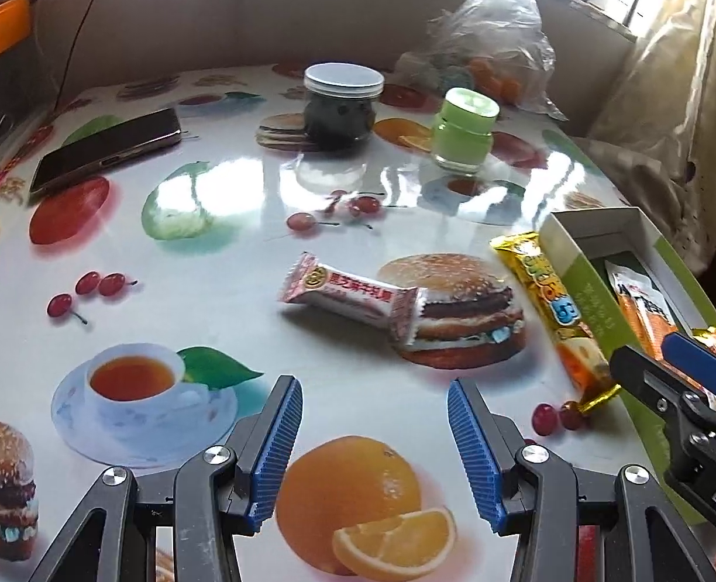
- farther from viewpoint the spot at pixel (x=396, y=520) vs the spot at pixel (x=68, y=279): the spot at pixel (x=68, y=279)
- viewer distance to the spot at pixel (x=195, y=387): 6.2 inches
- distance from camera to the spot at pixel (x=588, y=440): 6.4 inches
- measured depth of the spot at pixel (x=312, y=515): 5.2 inches
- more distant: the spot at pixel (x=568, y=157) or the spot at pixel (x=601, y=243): the spot at pixel (x=568, y=157)
